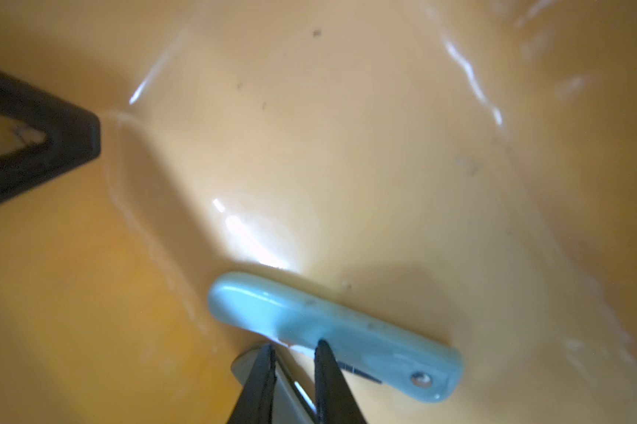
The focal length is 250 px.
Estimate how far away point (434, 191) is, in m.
0.082
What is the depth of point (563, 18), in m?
0.067
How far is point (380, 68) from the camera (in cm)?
8.0
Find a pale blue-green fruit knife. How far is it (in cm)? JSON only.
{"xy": [251, 302], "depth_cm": 9.7}
